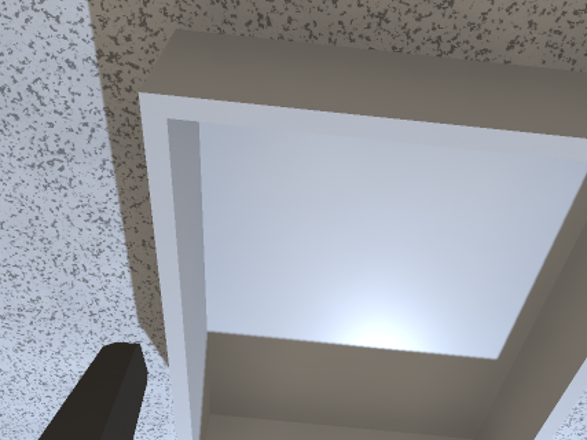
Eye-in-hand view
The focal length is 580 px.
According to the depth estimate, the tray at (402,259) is 215 mm from the camera.
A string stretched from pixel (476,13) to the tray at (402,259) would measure 91 mm.
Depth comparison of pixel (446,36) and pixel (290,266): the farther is pixel (290,266).
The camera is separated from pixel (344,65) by 159 mm.
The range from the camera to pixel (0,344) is 271 mm.
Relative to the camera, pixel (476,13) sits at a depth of 160 mm.
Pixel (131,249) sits 226 mm from the camera.
